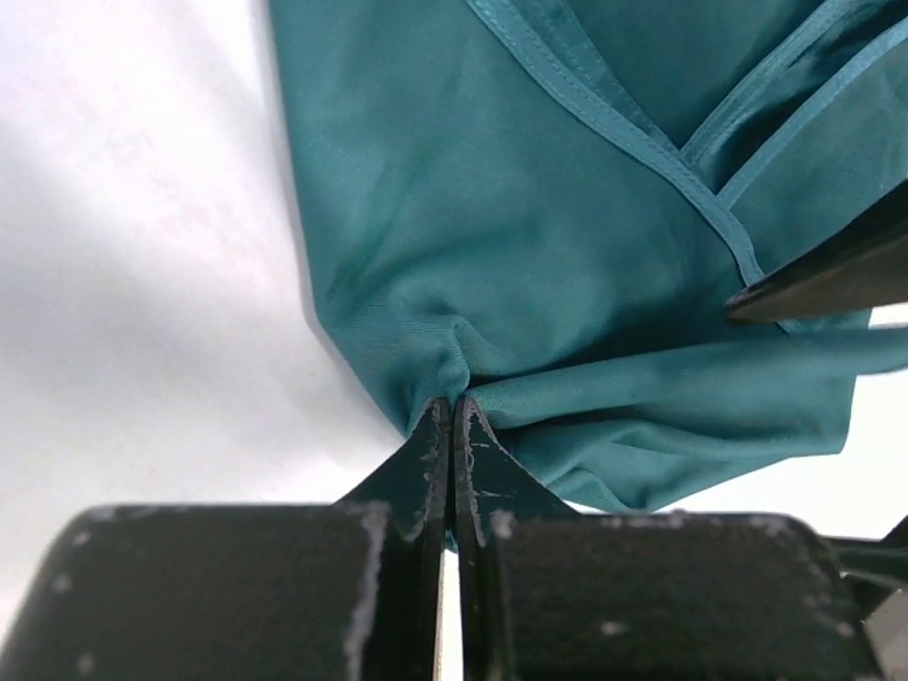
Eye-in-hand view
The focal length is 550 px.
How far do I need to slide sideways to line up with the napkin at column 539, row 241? Right 2.8 cm.
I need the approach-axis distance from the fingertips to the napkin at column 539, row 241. 4.5 cm.
